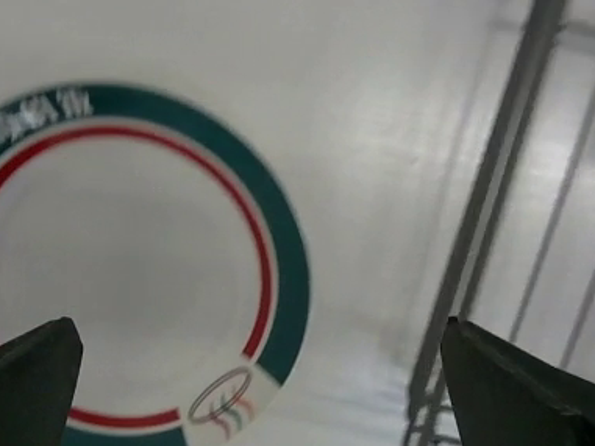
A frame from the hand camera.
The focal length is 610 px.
Query: Tell me the distance from the viewpoint to the dish rack at pixel (x=516, y=162). Answer in metres. A rough figure will do.
Result: About 0.31 meters
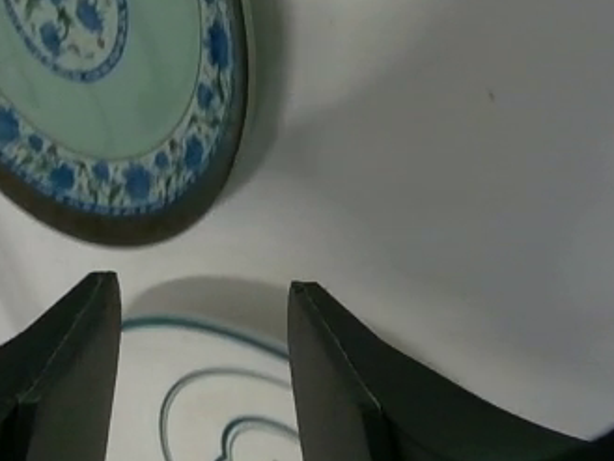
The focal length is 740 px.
Query: Tell me the distance from the viewpoint to point (x=575, y=180). Answer in metres. A rough figure will do.
Result: About 0.16 meters
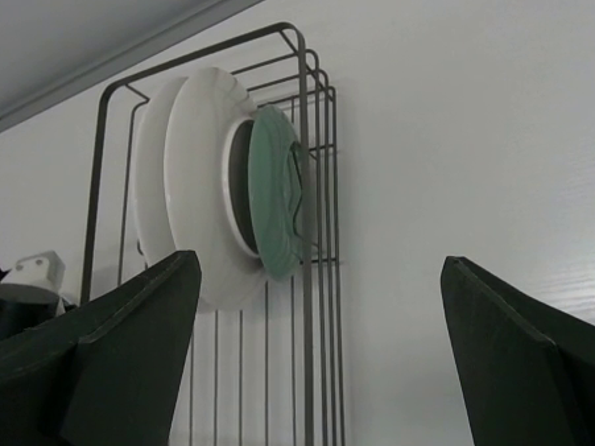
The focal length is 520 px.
Query: Tell me the distance from the viewpoint to point (x=232, y=417). Answer in metres. A rough figure will do.
Result: About 0.52 meters
